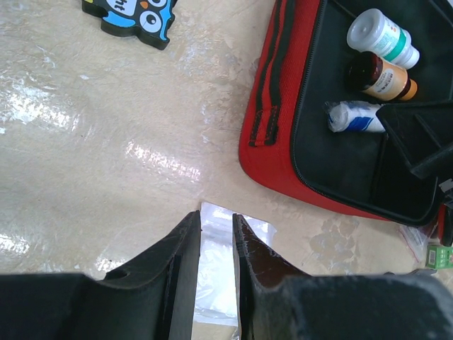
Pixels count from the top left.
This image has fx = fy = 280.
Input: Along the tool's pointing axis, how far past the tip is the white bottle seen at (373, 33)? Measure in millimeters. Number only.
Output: 243
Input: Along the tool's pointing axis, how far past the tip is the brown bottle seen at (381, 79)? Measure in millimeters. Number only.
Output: 207
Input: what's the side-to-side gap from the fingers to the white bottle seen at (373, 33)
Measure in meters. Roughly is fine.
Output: 0.17 to the right
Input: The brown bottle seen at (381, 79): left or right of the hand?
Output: right
